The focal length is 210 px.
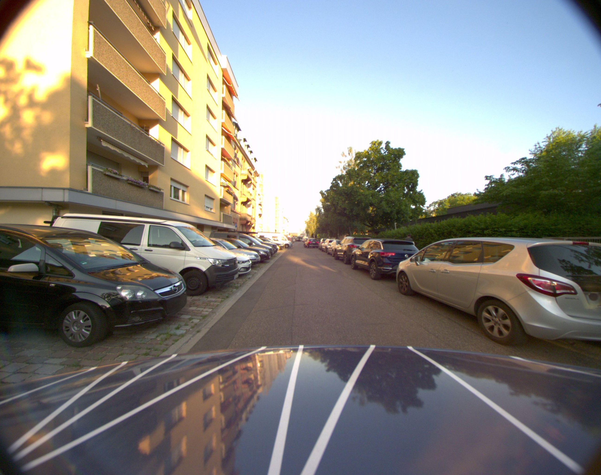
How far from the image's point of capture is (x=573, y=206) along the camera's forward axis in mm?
10676

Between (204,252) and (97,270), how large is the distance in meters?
2.47

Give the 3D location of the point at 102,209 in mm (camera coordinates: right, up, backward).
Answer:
(-8010, 1210, -8498)

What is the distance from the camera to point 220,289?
18.7ft

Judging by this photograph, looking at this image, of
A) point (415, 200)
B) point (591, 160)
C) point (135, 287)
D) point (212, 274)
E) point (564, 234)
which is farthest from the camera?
point (415, 200)

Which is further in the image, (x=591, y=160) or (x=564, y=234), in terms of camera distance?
(x=591, y=160)

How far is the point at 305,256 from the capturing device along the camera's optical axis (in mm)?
18696

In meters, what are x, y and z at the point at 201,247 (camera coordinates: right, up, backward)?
(-2.90, -0.21, -6.12)

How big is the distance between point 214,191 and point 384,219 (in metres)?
18.6

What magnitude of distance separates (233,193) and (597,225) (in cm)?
2659

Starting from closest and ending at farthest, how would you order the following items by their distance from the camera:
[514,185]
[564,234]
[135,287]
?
1. [135,287]
2. [564,234]
3. [514,185]

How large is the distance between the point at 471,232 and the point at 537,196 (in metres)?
3.30

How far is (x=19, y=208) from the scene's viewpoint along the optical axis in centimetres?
788

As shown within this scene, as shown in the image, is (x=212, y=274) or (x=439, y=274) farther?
(x=212, y=274)

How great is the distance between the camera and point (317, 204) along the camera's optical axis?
66769 millimetres

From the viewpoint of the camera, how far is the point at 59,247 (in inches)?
136

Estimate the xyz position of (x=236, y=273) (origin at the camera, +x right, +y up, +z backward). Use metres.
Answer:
(-2.01, -1.02, -6.50)

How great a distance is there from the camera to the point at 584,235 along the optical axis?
27.6 feet

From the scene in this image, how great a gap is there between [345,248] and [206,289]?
9.12m

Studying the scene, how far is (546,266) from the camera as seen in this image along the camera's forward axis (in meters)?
2.84

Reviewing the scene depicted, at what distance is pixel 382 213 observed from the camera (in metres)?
20.1

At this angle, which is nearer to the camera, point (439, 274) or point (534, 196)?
point (439, 274)

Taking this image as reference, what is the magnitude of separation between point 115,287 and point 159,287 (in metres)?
0.61
